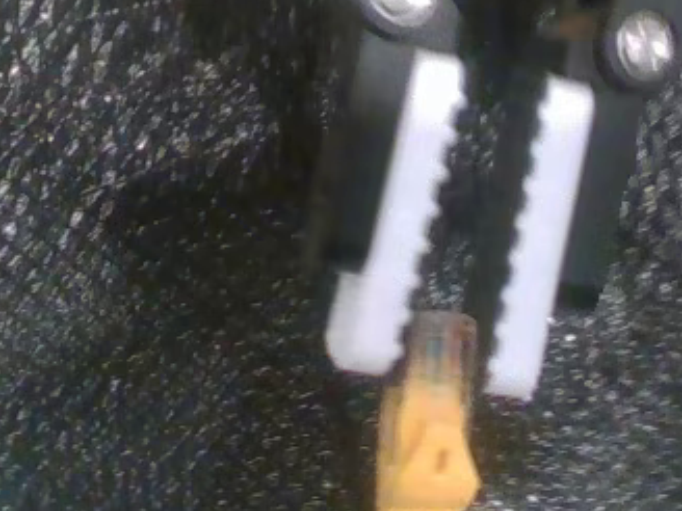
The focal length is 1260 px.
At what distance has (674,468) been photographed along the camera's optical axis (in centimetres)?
45.6

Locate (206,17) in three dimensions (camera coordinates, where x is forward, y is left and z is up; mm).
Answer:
(474, 50, 89)

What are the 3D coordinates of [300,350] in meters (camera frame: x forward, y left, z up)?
(0.459, 0.015, -0.034)

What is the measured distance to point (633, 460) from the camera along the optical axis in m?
0.456

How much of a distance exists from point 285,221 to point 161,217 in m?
0.045

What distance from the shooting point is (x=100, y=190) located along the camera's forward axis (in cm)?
46.7

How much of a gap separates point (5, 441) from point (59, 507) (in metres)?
0.031

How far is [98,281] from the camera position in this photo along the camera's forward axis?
0.463 metres

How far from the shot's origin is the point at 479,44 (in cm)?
47.4

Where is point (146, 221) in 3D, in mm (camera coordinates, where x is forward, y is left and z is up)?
(465, 71, 13)

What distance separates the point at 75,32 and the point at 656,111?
0.713ft

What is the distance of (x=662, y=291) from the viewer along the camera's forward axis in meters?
0.463

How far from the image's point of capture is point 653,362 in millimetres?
460

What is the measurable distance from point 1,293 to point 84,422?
56 mm

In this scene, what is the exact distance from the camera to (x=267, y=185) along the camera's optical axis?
1.530 ft

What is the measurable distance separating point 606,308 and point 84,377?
190mm

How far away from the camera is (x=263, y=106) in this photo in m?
0.470

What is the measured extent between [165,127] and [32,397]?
0.108 m
